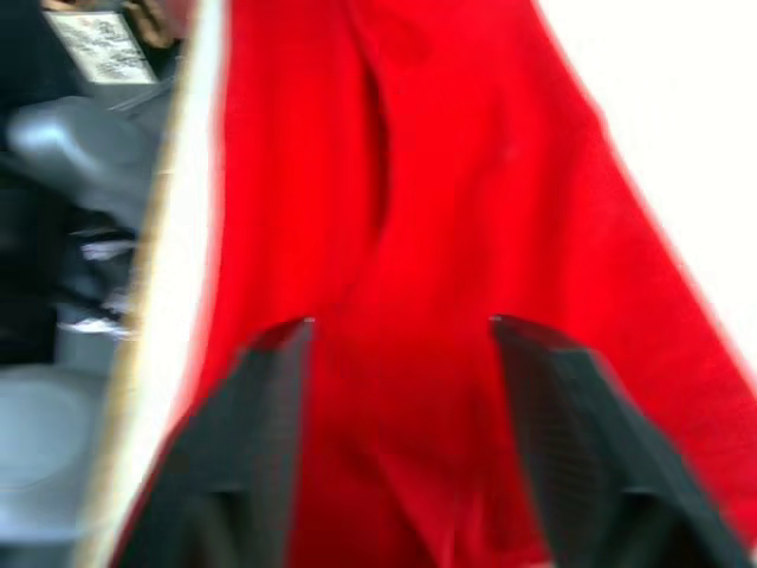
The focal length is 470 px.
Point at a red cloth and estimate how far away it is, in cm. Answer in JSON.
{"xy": [427, 184], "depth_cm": 15.1}
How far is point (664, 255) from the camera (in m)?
0.13
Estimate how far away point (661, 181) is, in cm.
14.3
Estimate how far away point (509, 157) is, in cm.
15.2
